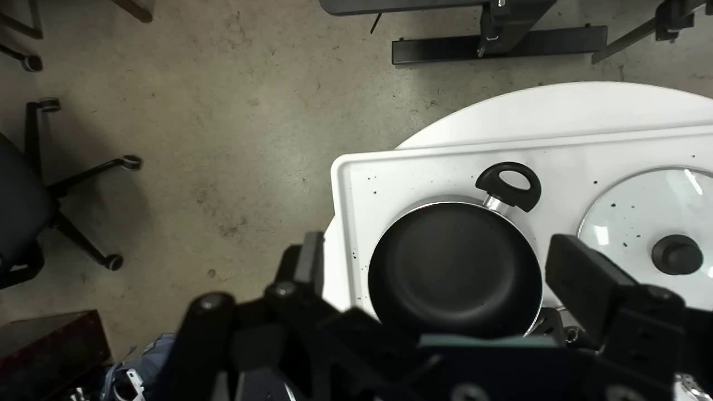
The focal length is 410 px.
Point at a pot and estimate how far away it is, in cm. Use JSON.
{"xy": [454, 250], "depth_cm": 69.9}
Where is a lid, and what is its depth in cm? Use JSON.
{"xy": [629, 217], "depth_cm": 62.9}
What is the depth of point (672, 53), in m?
1.276
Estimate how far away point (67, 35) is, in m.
1.751
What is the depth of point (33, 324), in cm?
201.1
